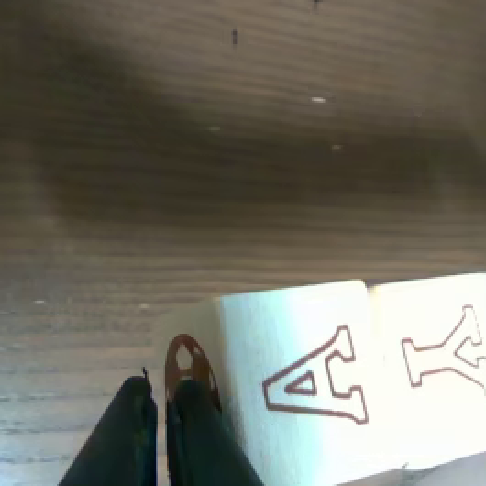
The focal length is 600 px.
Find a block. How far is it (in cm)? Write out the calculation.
Location: (441, 323)
Opposite edges: (429, 279), (472, 453)
Size in pixels = √((472 - 429)² + (453 - 279)²) = 179 px
Actual size ≈ 3.0 cm
Depth = focal length × actual size / size in pixels = 600 × 3.0 / 179 = 10.1 cm
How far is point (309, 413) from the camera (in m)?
0.09
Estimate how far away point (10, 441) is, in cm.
15.7
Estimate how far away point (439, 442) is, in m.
0.10
